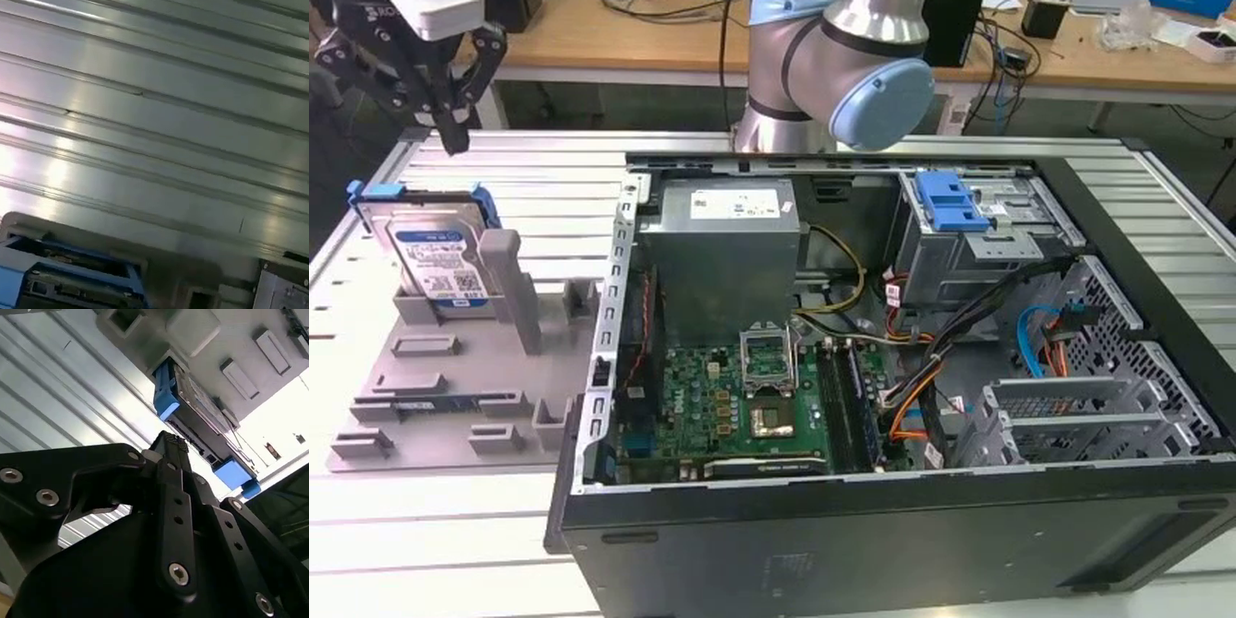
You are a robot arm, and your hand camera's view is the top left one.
What's the camera depth reading for the point at (8, 153)?
About 35.0 centimeters.
distance from camera to the disk near (52, 273)?
Looks like 21.1 centimeters.
is the point at (128, 175) behind the point at (51, 243) depth-wise
Yep
What is the depth value of the point at (206, 44)?
Roughly 38.9 centimeters from the viewpoint.
What distance separates the point at (276, 111) from the camera?
Approximately 39.0 centimeters.
What is the distance between the camera and the point at (235, 32)?
39.5 centimeters or so.
Guess how far the point at (210, 245) is from the lens.
Roughly 36.4 centimeters from the viewpoint.
